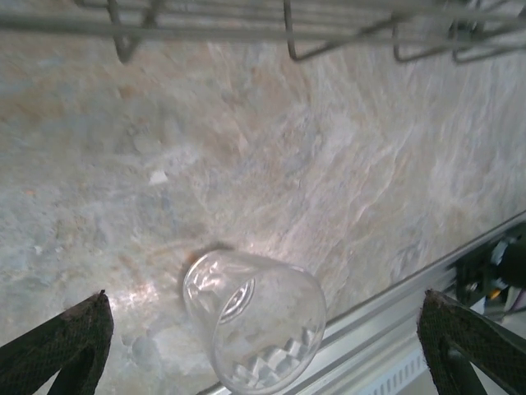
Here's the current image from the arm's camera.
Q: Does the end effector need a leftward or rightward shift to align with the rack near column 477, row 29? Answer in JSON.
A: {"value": "right"}
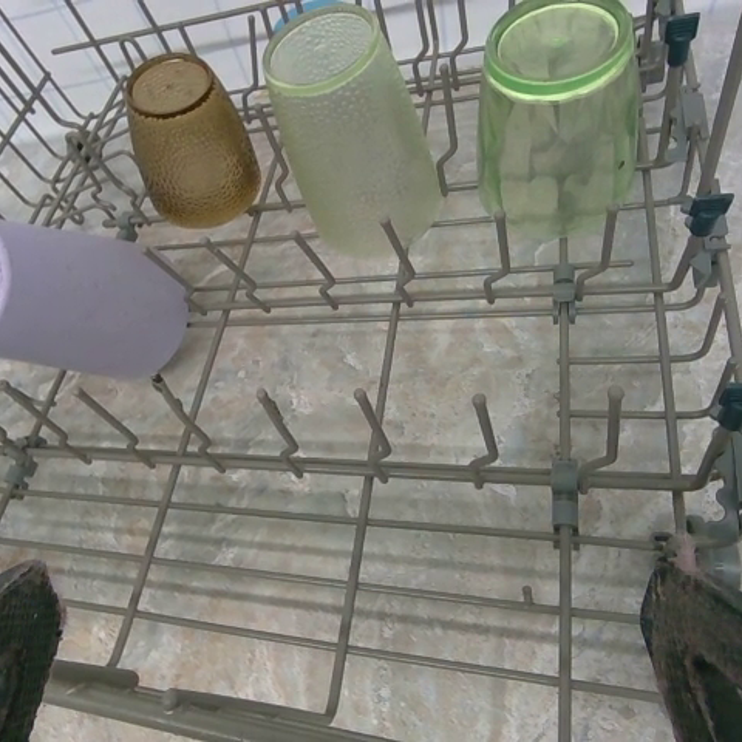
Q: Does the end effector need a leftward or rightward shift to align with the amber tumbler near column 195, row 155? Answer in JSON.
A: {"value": "left"}
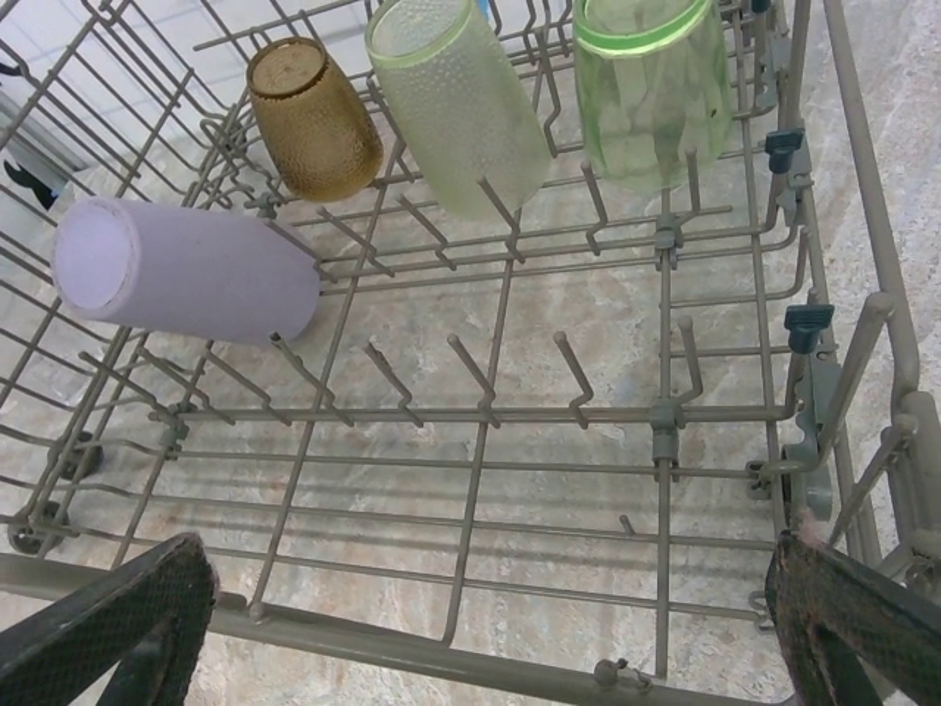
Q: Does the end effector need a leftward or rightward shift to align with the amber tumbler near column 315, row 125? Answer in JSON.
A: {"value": "left"}
